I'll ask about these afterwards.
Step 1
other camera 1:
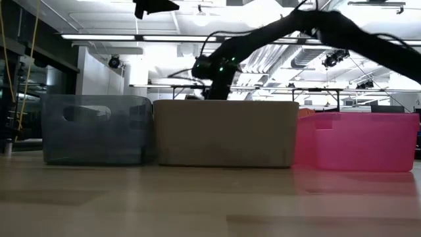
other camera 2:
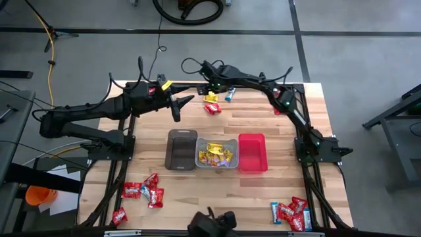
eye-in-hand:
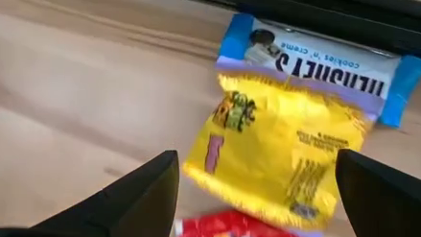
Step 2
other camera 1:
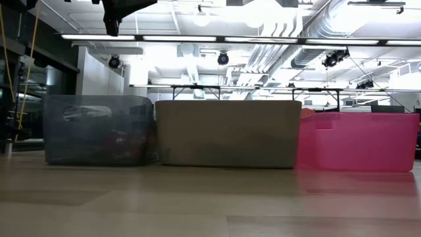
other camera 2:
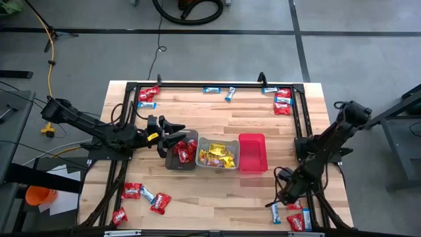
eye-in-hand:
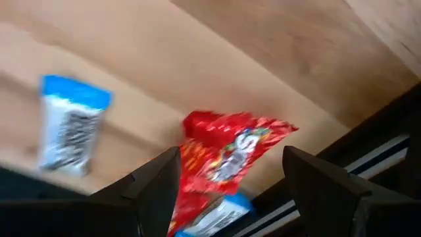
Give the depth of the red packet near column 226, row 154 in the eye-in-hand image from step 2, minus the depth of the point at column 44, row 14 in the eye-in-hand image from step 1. -2.2 inches
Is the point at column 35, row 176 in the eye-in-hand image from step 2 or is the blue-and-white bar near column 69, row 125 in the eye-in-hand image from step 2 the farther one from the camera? the point at column 35, row 176 in the eye-in-hand image from step 2
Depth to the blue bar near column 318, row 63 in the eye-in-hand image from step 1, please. 5.6 inches
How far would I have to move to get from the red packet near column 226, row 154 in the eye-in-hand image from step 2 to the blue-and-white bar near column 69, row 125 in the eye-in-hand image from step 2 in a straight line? 3.9 inches
